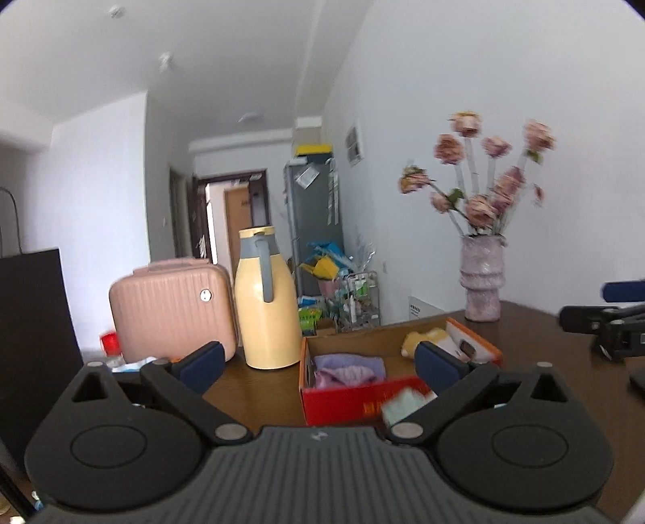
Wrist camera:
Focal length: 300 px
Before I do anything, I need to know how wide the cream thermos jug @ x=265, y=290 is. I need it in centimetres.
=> 13.3 cm
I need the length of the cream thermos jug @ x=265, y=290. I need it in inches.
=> 12.2 in
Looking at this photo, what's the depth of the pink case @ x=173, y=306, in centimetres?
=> 62.3 cm
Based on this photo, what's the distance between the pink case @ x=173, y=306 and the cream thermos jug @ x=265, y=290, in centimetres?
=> 22.9 cm
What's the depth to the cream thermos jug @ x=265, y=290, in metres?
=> 0.594 m
